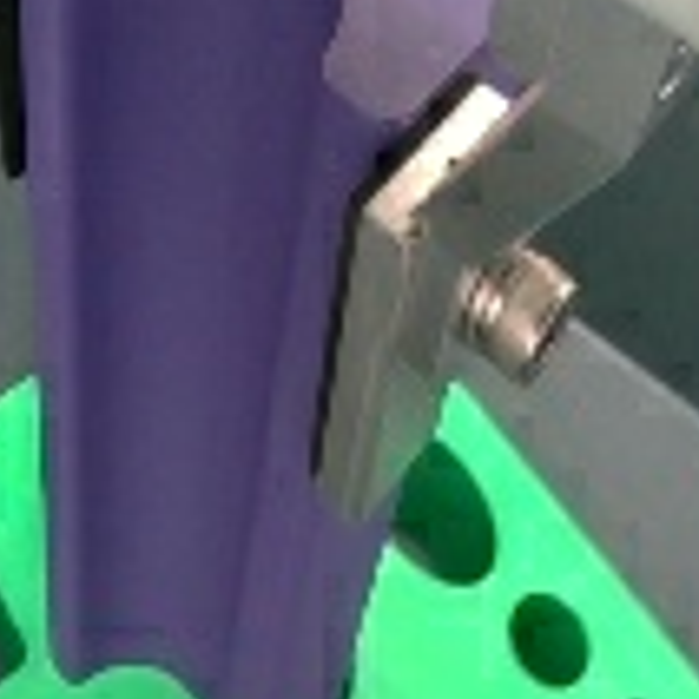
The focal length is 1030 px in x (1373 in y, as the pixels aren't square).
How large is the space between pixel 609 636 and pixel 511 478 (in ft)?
0.171

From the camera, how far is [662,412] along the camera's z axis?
1.546ft

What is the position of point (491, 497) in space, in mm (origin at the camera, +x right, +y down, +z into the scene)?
(48, 39, 372)

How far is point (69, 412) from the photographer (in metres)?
0.188

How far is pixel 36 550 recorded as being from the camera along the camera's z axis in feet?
1.084

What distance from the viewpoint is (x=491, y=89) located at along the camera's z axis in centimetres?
12.2

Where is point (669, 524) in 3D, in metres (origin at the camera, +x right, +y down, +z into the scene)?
(0.126, 0.054, 0.443)

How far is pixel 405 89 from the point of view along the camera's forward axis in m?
0.118

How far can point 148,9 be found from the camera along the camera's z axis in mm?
149

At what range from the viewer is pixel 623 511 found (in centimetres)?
44.2

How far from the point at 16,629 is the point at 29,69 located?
0.658 feet

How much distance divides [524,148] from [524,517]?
269 millimetres

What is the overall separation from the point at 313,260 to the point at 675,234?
13.97 inches

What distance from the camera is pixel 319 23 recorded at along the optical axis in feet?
0.454

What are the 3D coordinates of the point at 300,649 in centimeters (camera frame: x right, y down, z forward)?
(-0.9, 4.0, 18.1)

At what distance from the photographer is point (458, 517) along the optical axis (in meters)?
0.388
